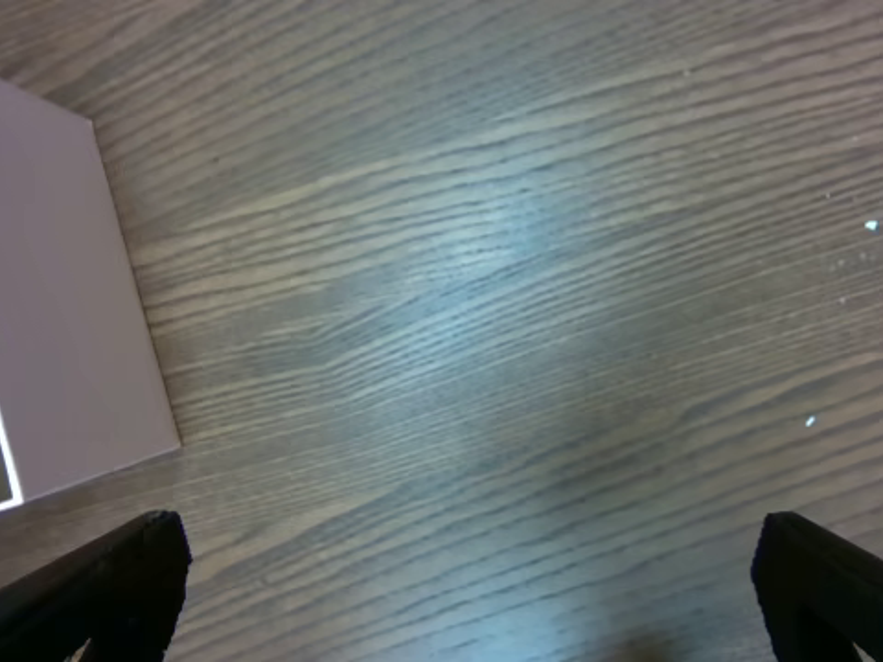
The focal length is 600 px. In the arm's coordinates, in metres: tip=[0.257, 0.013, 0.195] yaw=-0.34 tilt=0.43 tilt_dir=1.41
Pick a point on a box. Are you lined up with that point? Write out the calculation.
Box: at (15, 416)
Spot straight below the gripper: (497, 394)
Error right in the picture ≈ -0.178 m
Error up in the picture ≈ -0.001 m
Picture right, in the arm's axes = (cos(yaw), sin(yaw)) = (cos(-0.34), sin(-0.34)) = (0.943, -0.333)
Picture up, in the arm's axes = (-sin(yaw), cos(yaw)) = (0.333, 0.943)
Move = error right × picture right + error up × picture up = -0.178 × (0.943, -0.333) + (-0.001) × (0.333, 0.943) = (-0.168, 0.058) m
New position = tip + move = (0.257, 0.013) + (-0.168, 0.058) = (0.089, 0.071) m
Length of the move = √((-0.168)² + 0.058²) = 0.178 m
Lined up (within 0.02 m)? 0.178 ≥ 0.02, so no
